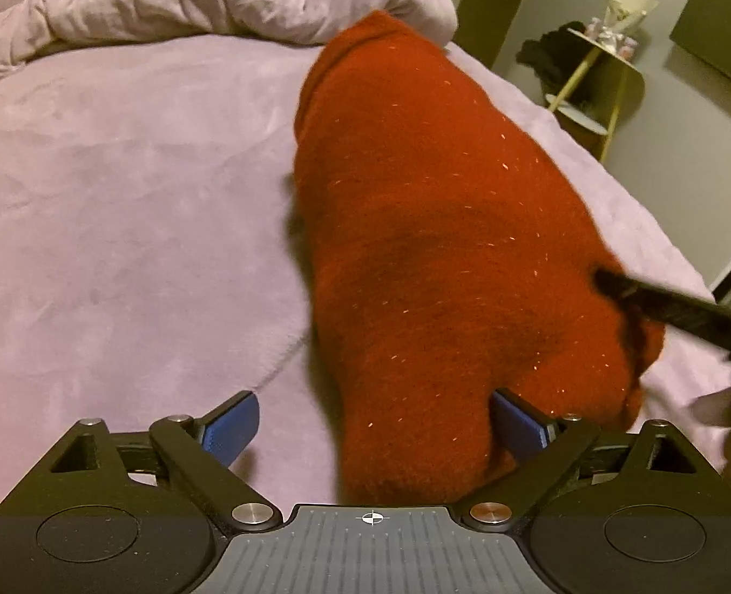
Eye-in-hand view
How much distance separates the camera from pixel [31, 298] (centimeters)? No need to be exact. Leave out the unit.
19
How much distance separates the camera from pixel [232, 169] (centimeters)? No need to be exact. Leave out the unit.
32
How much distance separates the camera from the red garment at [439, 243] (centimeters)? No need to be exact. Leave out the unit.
17
